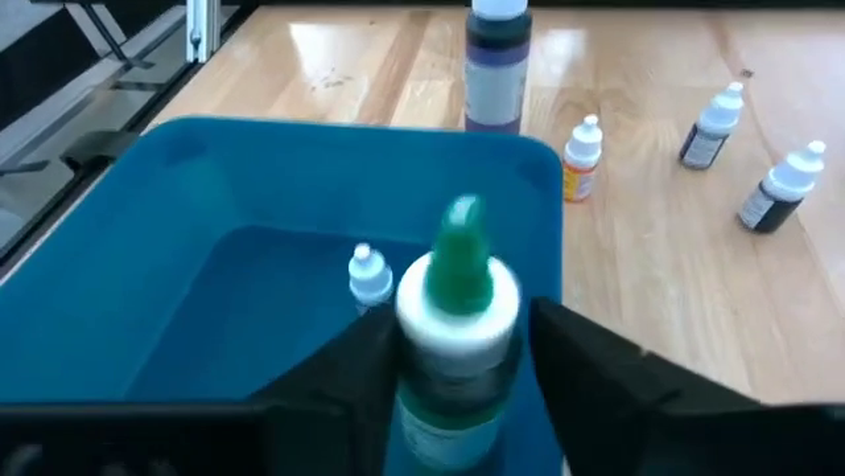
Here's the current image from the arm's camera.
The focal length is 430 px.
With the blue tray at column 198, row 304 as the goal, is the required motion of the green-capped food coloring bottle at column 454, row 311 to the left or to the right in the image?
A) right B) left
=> B
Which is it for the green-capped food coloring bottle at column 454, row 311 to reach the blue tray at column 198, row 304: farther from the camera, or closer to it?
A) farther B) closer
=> A
